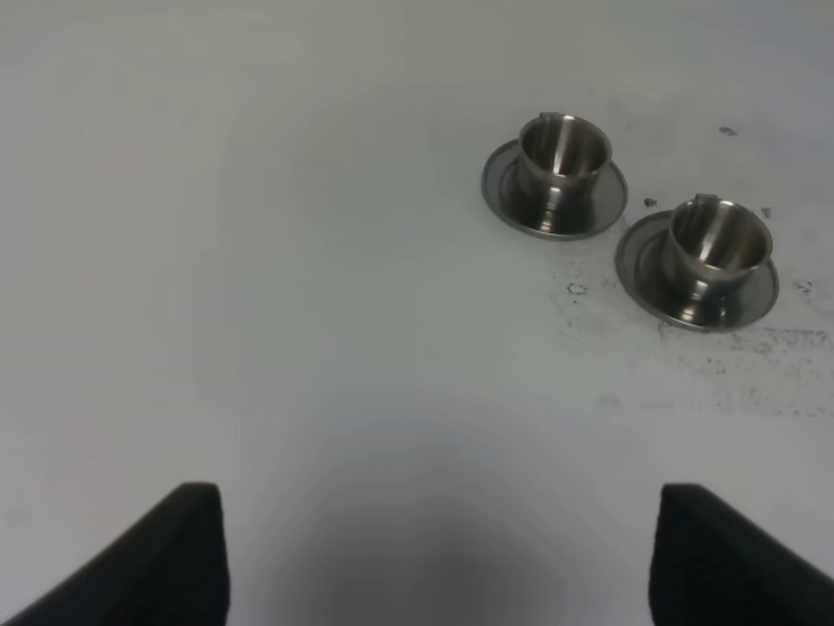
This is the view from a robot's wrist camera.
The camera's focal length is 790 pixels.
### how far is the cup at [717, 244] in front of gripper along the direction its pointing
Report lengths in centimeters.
roughly 34.5 cm

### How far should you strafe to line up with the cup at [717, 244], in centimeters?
right: 17.1 cm

